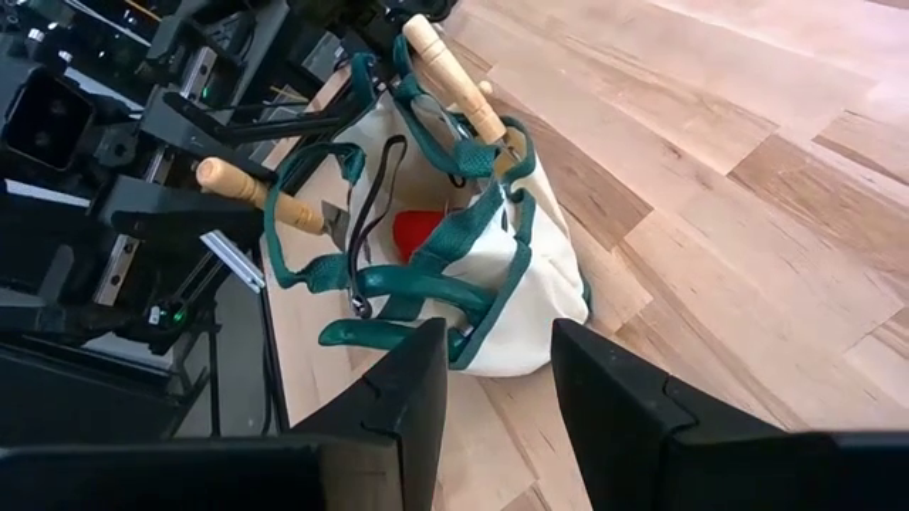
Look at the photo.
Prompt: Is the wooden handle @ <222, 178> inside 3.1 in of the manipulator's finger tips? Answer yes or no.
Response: no

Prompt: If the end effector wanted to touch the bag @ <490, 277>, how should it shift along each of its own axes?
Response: right: 0.1 in; down: 1.4 in; forward: 4.7 in

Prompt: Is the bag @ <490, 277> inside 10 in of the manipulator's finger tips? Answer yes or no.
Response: yes

